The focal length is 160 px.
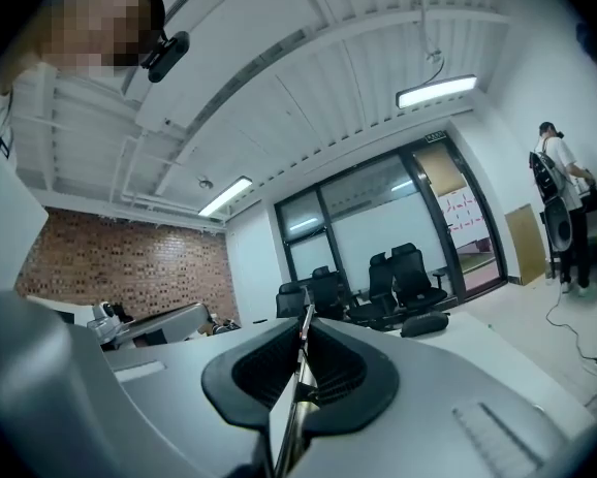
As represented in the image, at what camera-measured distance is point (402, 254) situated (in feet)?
6.036

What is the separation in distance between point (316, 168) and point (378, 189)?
3.486ft

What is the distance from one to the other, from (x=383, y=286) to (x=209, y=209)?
2.881 m

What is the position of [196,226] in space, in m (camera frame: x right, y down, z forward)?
(-2.024, -0.256, 2.788)

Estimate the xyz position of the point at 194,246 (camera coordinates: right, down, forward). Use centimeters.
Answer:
(-201.5, 13.0, 270.4)

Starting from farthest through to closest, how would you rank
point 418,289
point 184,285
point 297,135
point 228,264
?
point 228,264, point 184,285, point 297,135, point 418,289

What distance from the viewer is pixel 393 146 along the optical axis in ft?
6.875

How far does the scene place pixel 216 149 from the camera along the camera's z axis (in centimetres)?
178.6

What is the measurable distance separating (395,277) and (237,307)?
2.990 meters

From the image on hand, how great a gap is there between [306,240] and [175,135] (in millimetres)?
2465

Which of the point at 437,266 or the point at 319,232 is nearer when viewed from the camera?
the point at 437,266

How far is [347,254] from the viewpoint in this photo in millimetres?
2419

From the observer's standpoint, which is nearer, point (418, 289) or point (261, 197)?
point (418, 289)

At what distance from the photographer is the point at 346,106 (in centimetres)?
159.9

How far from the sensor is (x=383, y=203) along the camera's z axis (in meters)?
2.229

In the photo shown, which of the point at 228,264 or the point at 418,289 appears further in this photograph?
the point at 228,264

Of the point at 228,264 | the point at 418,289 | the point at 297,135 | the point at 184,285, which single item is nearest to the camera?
the point at 418,289

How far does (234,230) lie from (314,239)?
1.764 m

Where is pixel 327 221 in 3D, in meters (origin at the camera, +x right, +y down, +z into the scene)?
(0.504, -0.303, 2.621)

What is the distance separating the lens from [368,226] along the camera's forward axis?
2.311m

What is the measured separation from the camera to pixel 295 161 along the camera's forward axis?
2480mm

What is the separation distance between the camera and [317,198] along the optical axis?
276.9 centimetres

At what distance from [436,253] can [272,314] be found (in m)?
2.831
